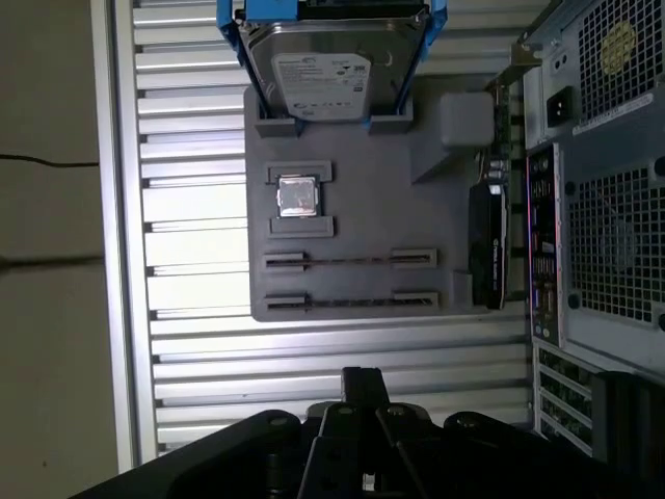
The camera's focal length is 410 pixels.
Could you check which is nearer to the camera, the black card seen at column 488, row 255 or the surface at column 229, row 419?
the black card seen at column 488, row 255
Work out whether the surface at column 463, row 278 or the surface at column 409, row 441 is the more distant one.
the surface at column 463, row 278
What's the distance from my viewpoint to the surface at column 443, row 217 in centimetres? Round it.
~36 cm
which is deeper the surface at column 569, row 82 or the surface at column 160, row 163
the surface at column 160, row 163
How far does the grey holder seen at column 364, row 208 sit from the black card seen at column 488, row 255 in centimetres? Round it.
~11 cm
What's the depth of the grey holder seen at column 364, row 208 in this frame in centimetres? Round it.
~36 cm
Depth estimate for the surface at column 445, row 247, please. (Unit: centimetres) Round it.
~36 cm
Estimate the real-world distance between the surface at column 569, row 82 and the surface at column 445, row 247. (Unit: centimetres) Round it.
~16 cm
